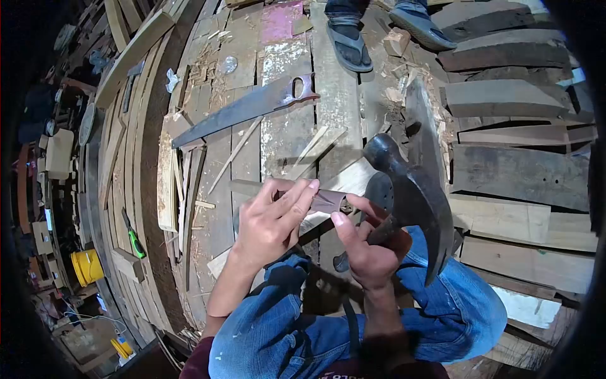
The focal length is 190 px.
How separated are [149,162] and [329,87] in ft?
2.42

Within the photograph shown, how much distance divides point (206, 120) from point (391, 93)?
2.081 feet

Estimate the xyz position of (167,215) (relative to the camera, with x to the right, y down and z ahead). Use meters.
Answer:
(-0.544, 0.106, 0.605)

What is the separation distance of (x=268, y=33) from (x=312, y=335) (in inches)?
37.74

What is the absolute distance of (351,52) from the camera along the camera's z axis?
0.51 meters

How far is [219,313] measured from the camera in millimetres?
275

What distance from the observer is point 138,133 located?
1.748ft

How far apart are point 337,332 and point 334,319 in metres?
0.08

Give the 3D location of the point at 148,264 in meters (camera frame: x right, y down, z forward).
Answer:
(-0.649, 0.314, 0.543)

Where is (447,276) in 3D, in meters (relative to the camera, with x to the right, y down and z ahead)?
(0.267, 0.169, 0.270)

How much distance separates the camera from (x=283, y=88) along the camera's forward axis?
0.56 meters

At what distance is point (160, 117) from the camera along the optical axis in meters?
0.60

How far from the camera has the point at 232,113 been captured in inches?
23.33

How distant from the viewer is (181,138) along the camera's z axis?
1.956 ft

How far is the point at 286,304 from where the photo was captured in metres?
0.29

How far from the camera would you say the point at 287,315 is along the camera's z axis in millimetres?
254

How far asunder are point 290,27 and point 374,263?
2.716ft
